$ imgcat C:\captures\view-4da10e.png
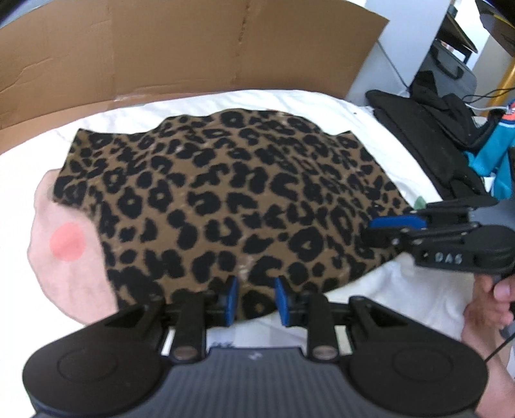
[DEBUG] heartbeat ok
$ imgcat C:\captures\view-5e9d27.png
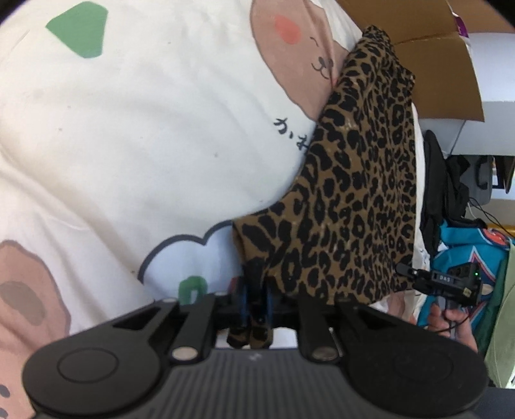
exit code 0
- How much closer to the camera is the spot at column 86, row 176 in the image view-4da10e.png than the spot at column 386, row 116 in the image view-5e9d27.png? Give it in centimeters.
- 11.2 centimetres
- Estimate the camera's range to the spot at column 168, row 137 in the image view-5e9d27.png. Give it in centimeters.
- 13.3 centimetres
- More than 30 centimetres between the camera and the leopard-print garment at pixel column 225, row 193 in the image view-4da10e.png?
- No
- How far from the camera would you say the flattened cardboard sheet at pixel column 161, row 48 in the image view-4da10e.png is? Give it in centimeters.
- 27.8 centimetres
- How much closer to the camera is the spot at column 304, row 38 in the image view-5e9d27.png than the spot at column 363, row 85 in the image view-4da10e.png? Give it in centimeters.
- 20.7 centimetres
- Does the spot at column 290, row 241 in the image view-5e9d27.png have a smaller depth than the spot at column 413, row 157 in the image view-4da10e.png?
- Yes
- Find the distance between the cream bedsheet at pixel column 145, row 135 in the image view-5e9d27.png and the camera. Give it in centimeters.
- 12.3 centimetres
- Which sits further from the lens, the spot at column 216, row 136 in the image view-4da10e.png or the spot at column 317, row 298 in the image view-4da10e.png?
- The spot at column 216, row 136 in the image view-4da10e.png
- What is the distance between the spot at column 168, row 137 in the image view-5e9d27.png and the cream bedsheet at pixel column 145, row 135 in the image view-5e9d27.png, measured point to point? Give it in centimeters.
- 1.5 centimetres
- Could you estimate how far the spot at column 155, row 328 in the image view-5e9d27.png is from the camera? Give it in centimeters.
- 7.0 centimetres
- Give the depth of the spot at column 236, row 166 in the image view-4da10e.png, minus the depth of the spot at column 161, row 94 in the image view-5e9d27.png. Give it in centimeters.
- 6.7 centimetres
